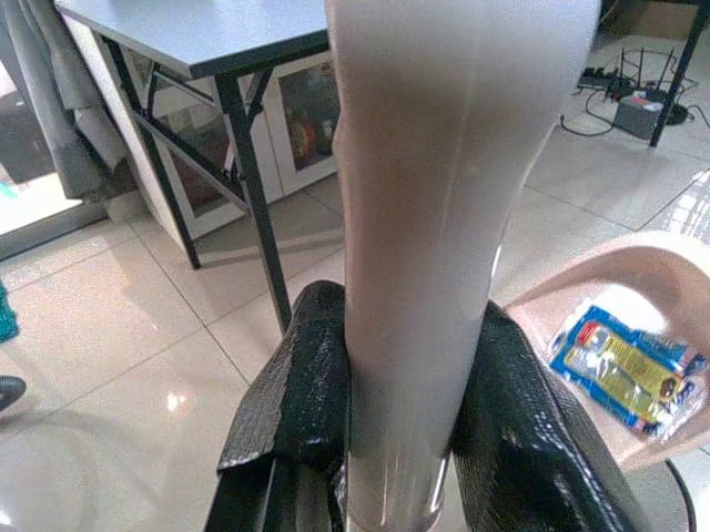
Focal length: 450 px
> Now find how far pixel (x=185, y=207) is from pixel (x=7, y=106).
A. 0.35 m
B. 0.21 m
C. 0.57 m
C
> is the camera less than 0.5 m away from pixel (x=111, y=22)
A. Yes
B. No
B
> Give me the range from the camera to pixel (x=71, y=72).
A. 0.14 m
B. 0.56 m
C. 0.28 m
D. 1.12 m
D
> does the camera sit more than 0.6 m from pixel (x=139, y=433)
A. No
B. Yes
B
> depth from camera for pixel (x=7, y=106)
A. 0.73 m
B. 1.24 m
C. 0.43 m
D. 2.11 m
B
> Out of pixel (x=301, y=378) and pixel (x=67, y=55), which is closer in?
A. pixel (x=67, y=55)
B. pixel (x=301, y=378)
B
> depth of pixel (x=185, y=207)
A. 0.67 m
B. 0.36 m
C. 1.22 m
C
